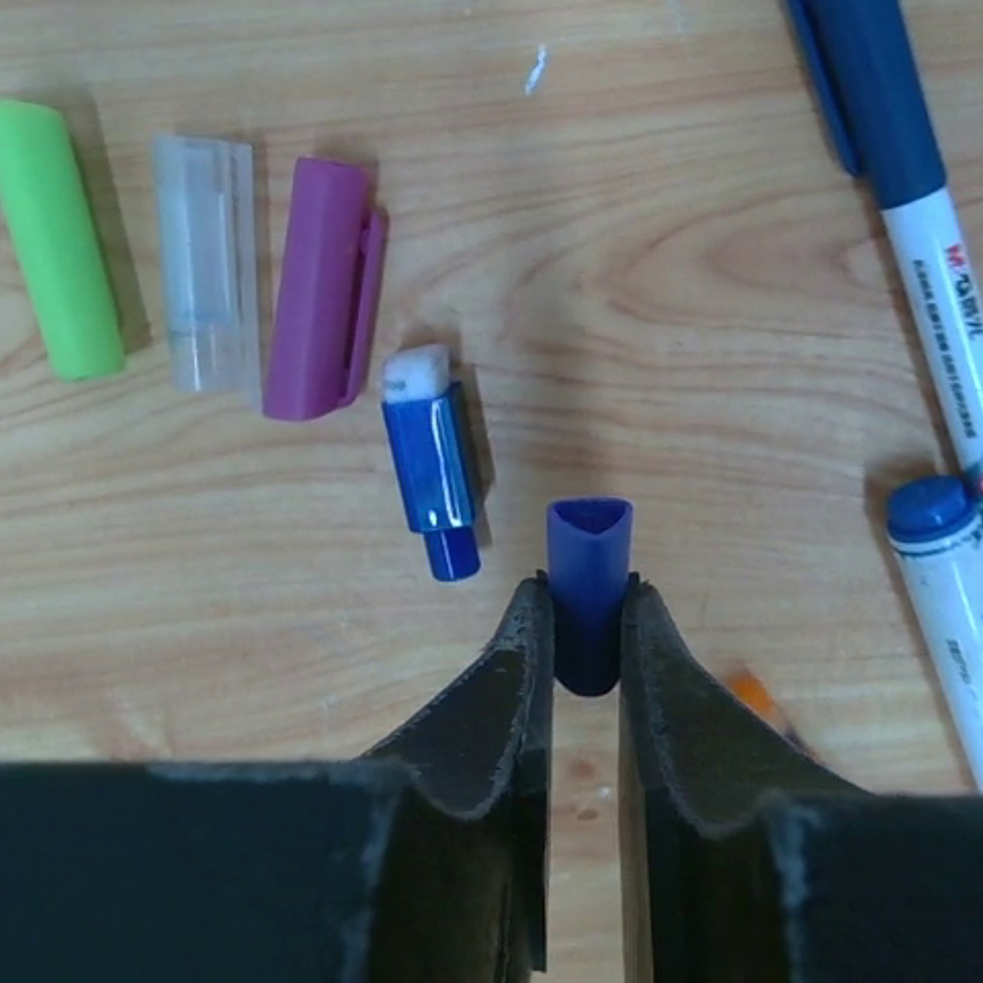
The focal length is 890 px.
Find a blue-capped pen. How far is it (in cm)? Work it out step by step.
Location: (420, 390)
Opposite edges: (415, 348), (446, 580)
Size in pixels = √((446 − 415)² + (580 − 348)²) = 234 px
Physical size ≈ 4.0 cm
Depth = focal length × physical size / size in pixels = 890 × 4.0 / 234 = 15.2 cm
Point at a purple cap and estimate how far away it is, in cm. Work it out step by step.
Location: (334, 236)
Opposite edges: (311, 417), (346, 164)
Size in pixels = √((346 − 311)² + (417 − 164)²) = 255 px
Physical size ≈ 4.0 cm
Depth = focal length × physical size / size in pixels = 890 × 4.0 / 255 = 14.0 cm
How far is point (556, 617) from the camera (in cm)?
13.3
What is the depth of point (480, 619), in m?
0.169
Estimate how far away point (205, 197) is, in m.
0.138
